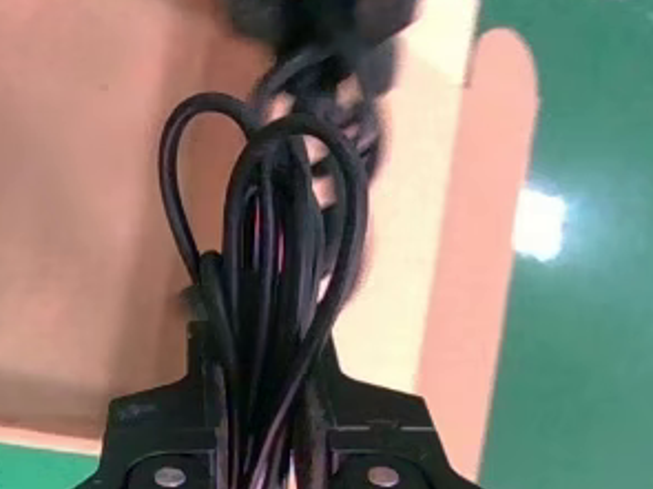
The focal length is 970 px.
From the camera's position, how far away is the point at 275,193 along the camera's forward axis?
14.7 centimetres

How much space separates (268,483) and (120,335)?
1.048 ft

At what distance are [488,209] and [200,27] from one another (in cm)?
20.3

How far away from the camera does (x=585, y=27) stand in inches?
25.23

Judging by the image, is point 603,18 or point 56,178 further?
point 603,18

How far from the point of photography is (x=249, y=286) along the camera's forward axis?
14.4 centimetres

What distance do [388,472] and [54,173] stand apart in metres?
0.345

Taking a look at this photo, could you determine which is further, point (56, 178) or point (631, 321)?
point (631, 321)

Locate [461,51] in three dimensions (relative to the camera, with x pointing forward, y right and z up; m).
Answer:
(0.565, 0.072, 0.105)

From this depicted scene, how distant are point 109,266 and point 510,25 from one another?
11.64 inches

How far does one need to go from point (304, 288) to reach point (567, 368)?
51.0 cm

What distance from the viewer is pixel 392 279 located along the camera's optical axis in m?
0.532

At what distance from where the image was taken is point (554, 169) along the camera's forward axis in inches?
24.52

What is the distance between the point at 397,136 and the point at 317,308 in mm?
400

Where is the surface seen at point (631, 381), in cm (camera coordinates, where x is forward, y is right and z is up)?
(66.3, 20.0, -9.2)

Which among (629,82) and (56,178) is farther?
(629,82)

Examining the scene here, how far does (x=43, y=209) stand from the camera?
0.423 metres

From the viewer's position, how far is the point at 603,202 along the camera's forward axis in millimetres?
648

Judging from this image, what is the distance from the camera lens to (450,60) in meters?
0.559

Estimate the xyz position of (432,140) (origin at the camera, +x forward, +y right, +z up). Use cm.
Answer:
(55.2, 5.6, 5.6)

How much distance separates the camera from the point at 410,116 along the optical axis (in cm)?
54.2
